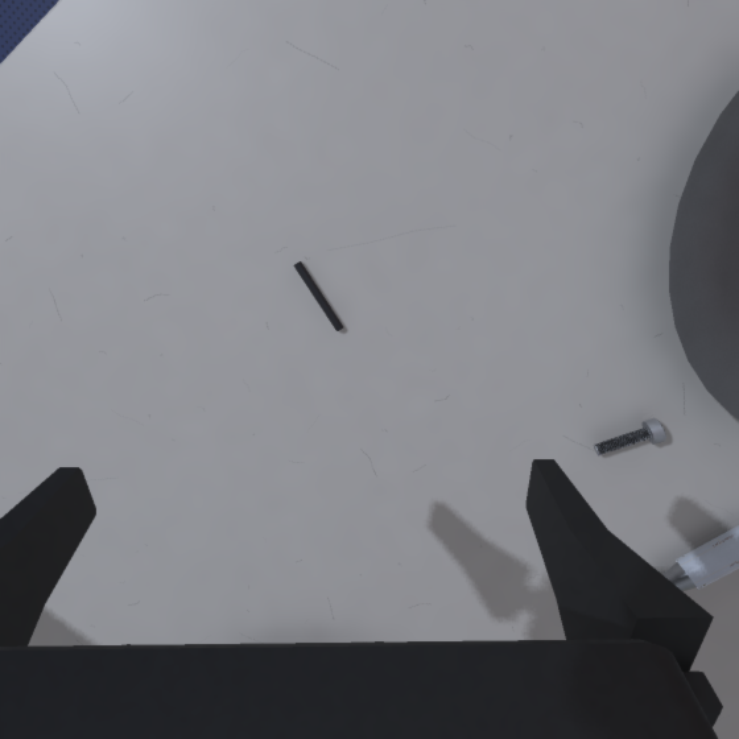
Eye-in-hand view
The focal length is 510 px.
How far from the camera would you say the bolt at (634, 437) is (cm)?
approximately 23.7 centimeters

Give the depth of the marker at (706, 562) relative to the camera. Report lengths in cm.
approximately 24.8 centimeters

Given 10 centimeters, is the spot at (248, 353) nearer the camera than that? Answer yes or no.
no

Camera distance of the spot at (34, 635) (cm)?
approximately 30.1 centimeters

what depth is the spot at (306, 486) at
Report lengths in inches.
approximately 10.3 inches

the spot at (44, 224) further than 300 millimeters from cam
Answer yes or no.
no

